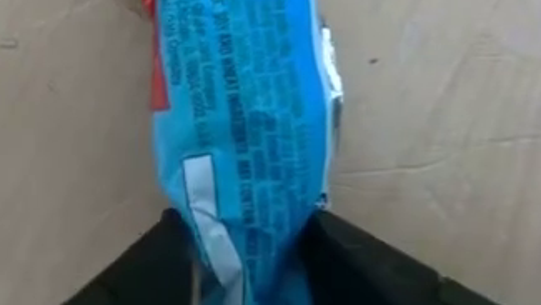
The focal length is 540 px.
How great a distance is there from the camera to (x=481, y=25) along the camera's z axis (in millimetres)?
114

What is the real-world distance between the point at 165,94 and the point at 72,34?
0.036m

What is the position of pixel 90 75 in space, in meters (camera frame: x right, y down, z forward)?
(-0.038, -0.016, 0.111)

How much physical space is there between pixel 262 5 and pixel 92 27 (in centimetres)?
4.2

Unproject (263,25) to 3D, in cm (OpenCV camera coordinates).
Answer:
(-0.1, -2.1, 9.0)

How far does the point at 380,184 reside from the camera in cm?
11.3

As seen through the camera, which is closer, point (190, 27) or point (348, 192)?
point (190, 27)

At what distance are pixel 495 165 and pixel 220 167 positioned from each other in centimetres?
5.8

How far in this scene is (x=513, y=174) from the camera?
0.114 m

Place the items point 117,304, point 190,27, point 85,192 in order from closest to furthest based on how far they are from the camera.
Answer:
point 117,304 → point 190,27 → point 85,192

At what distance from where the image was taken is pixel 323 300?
0.312 ft

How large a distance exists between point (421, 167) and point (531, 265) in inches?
1.11

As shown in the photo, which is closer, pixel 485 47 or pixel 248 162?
pixel 248 162

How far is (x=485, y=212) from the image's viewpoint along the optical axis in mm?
113

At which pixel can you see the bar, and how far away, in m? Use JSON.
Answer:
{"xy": [220, 35], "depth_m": 0.089}

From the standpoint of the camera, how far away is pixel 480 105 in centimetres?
11.4

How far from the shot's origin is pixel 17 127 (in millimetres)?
110

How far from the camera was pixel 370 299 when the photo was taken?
7.8cm
